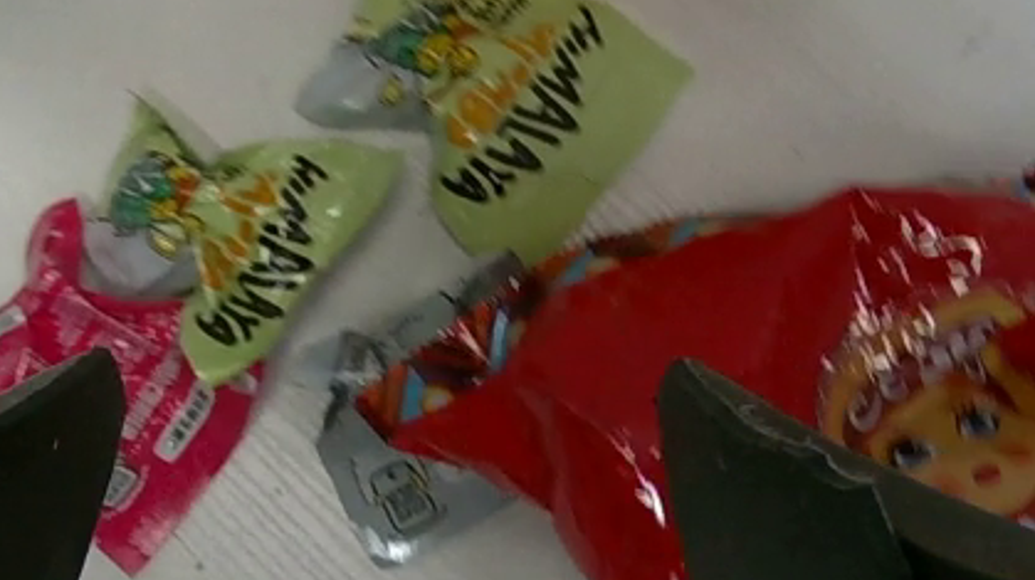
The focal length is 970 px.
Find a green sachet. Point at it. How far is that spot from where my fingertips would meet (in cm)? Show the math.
Where the fingertips would meet: pixel (387, 379), depth: about 14.9 cm
Green sachet: pixel (539, 90), depth: about 28.0 cm
Forward = object depth - fingertip depth = 28.0 - 14.9 = 13.1 cm
Right of the fingertips: about 3.8 cm
Down from the fingertips: about -6.9 cm
Straight-line distance = sqrt(forward^2 + right^2 + down^2) = sqrt(13.1^2 + 3.8^2 + (-6.9)^2) = 15.3 cm
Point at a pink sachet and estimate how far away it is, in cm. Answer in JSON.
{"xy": [184, 430], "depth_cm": 30.3}
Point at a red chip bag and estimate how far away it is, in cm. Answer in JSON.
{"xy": [930, 324], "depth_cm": 22.4}
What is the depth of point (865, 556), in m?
0.080
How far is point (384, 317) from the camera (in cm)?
29.9
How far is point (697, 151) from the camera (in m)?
0.292
